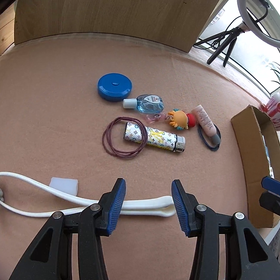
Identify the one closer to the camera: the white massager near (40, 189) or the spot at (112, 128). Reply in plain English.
The white massager near (40, 189) is closest.
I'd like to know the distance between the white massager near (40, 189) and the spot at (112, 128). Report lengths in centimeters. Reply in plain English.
Roughly 11.5 cm in a straight line.
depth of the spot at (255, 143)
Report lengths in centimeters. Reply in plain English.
That's 17.8 cm.
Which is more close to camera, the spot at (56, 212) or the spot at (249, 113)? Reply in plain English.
The spot at (56, 212) sits closer.
